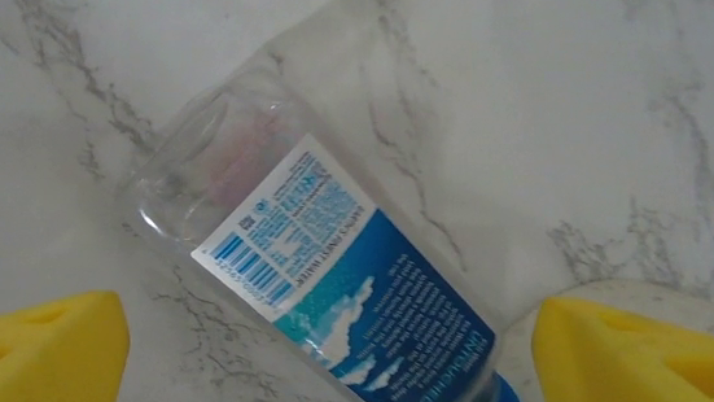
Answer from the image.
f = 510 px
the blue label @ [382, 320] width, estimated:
1.6 inches
